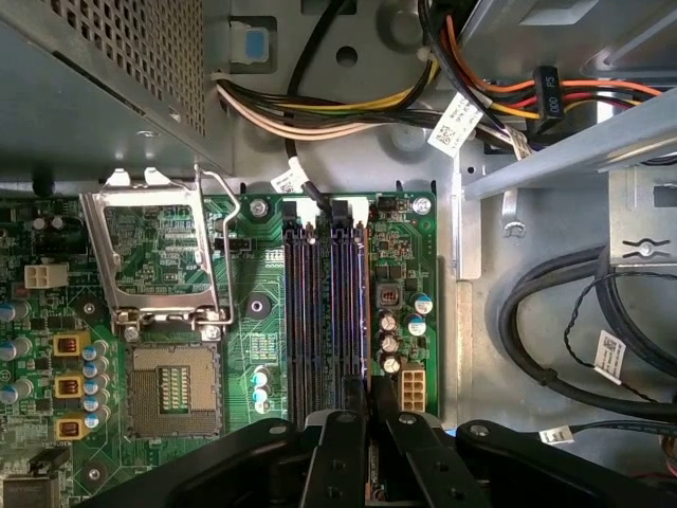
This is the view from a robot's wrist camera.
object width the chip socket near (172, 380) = 4.0 centimeters
